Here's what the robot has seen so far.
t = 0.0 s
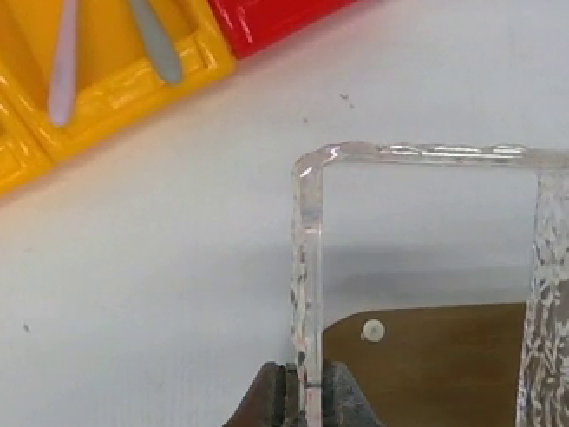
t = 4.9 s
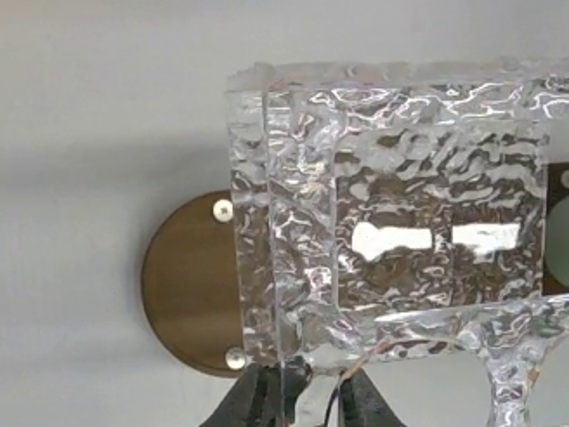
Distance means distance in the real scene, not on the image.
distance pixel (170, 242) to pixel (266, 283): 9 in
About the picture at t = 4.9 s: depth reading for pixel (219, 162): 15 in
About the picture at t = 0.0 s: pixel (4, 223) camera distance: 17 in
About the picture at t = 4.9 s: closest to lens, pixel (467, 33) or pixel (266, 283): pixel (266, 283)
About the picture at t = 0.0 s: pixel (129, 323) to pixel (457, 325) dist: 7 in
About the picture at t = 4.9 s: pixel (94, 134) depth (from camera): 15 in
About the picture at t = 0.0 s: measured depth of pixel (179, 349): 15 in
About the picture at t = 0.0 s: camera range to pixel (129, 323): 16 in
